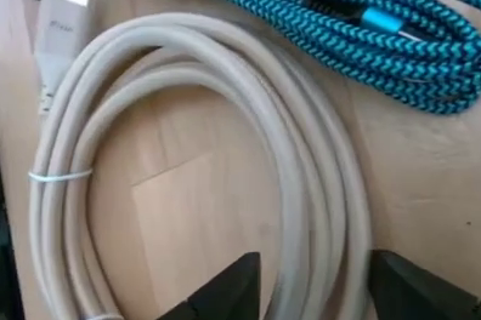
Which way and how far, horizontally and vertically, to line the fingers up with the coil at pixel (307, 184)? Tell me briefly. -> Shift it 0.3 cm to the left and 2.2 cm up.
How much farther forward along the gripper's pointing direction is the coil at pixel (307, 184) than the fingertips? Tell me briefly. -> Around 0.5 cm forward.
